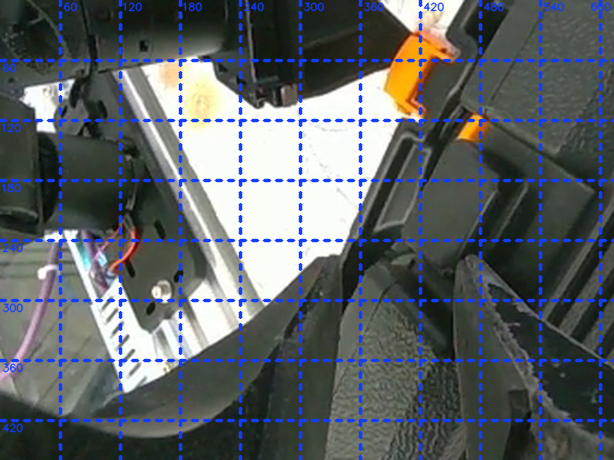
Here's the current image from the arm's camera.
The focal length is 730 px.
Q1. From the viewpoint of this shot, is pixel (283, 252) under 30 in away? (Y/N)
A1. Y

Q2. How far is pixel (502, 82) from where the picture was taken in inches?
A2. 5.5

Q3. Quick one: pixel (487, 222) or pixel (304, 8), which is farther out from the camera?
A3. pixel (304, 8)

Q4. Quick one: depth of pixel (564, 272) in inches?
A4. 5.4

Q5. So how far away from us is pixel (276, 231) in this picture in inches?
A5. 16.8

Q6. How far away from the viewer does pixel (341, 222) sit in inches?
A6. 15.5

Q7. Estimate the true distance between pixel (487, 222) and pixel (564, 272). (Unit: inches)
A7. 0.7

